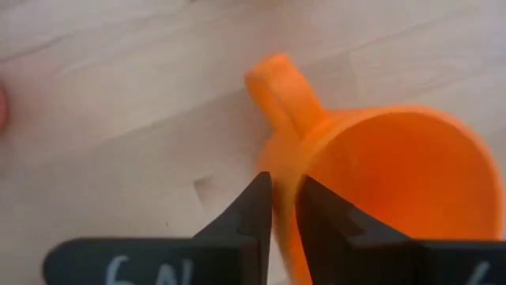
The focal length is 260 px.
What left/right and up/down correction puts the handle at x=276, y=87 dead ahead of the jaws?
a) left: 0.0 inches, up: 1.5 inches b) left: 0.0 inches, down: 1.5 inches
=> a)
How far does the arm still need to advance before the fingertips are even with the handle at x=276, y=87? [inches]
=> 0.6 inches
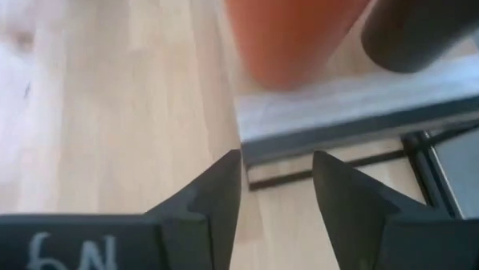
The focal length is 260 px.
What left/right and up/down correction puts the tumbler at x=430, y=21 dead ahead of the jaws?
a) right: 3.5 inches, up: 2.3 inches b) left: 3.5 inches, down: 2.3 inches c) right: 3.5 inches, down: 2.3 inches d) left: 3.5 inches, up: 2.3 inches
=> a)
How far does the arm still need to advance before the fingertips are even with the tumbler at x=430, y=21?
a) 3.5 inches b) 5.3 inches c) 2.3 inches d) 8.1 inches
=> c)
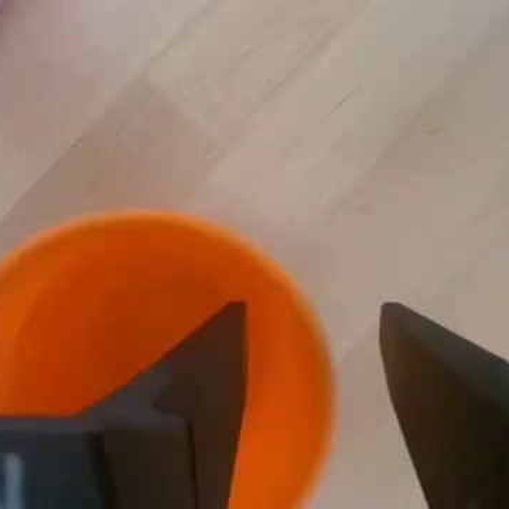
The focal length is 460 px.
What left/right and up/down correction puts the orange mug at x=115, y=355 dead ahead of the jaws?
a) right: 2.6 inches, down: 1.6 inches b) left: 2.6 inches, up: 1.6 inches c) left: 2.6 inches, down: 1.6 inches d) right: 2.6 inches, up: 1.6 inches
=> c)
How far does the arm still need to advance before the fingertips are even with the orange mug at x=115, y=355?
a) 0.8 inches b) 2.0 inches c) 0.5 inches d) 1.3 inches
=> b)
